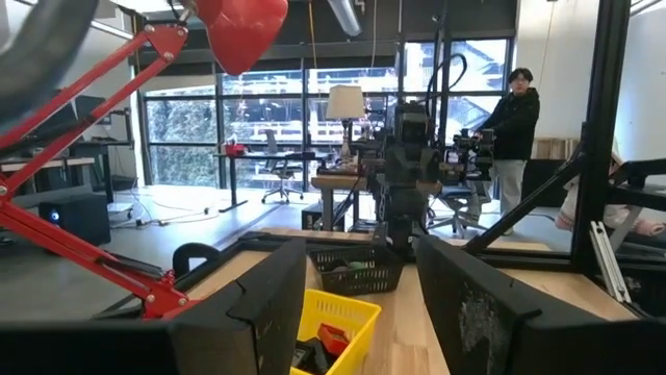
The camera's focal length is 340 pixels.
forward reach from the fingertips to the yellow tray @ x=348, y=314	26cm
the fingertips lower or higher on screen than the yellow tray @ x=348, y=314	higher
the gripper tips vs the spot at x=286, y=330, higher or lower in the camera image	higher
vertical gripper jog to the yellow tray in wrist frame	24cm down
